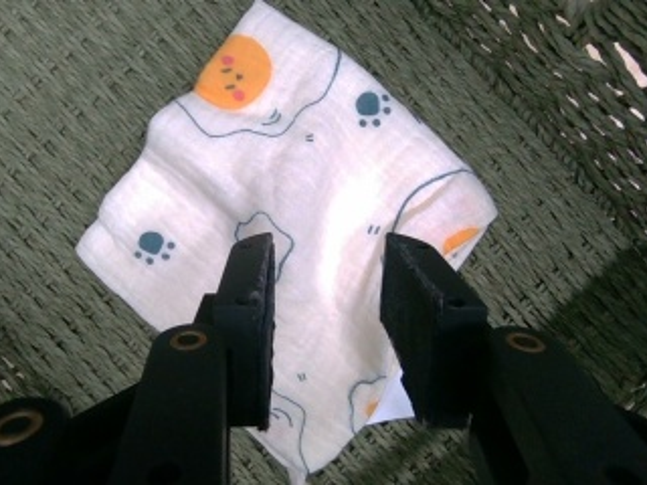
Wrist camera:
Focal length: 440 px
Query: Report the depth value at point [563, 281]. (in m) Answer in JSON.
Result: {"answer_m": 0.208}
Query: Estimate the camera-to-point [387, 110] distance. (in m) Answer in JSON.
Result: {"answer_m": 0.190}
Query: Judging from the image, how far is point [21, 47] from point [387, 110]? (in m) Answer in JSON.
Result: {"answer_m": 0.175}
